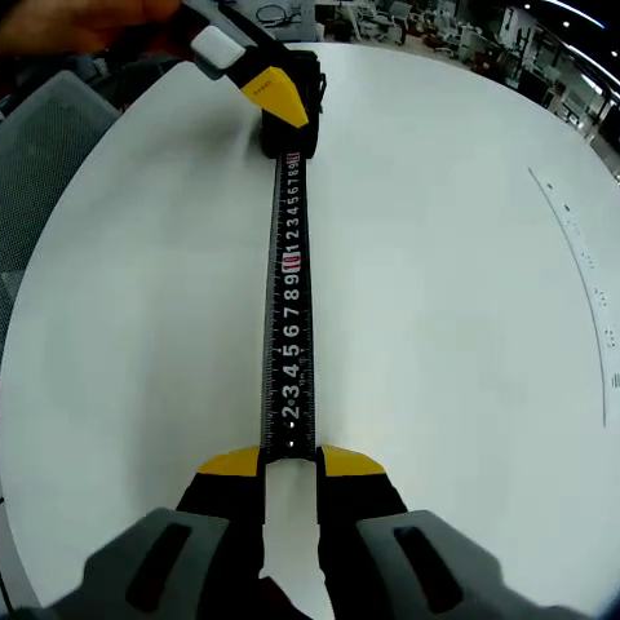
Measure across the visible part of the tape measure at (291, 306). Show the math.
Real size: about 2.3 cm
Opposite edges: (266, 306), (311, 306)
Size in pixels = 311 - 266 = 45 px
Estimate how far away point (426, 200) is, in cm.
18.1
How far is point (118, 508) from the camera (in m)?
0.12
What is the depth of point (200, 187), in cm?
19.2
